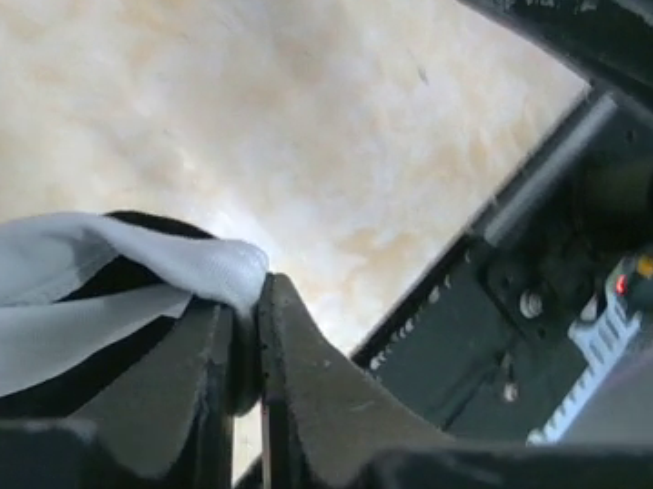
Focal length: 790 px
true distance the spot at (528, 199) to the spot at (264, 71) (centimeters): 18.4
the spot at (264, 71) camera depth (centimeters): 41.1
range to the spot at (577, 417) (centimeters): 51.7
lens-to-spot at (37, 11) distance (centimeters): 35.2
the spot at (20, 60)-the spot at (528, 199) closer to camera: spot at (20, 60)
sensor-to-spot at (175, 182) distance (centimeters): 38.8
